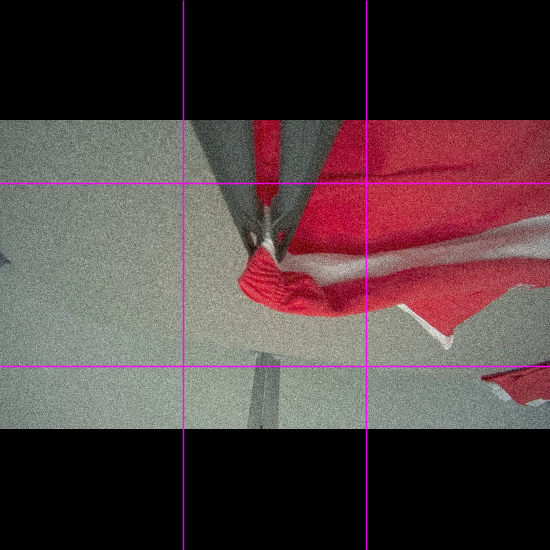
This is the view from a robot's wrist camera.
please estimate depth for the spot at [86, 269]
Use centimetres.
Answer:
23.9 cm from the camera.
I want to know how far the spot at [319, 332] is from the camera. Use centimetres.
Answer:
Close to 28.0 cm.
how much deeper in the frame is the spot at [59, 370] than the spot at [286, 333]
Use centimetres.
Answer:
Just about 22.3 cm.
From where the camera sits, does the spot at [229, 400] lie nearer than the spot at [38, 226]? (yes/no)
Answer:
no
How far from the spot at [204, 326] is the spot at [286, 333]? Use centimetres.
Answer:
Around 11.7 cm, point to point.
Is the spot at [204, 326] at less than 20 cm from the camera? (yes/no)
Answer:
no
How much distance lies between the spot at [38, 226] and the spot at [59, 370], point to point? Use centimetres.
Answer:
The distance is about 53.3 cm.
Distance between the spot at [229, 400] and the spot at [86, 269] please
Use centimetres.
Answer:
My estimate is 46.3 cm.
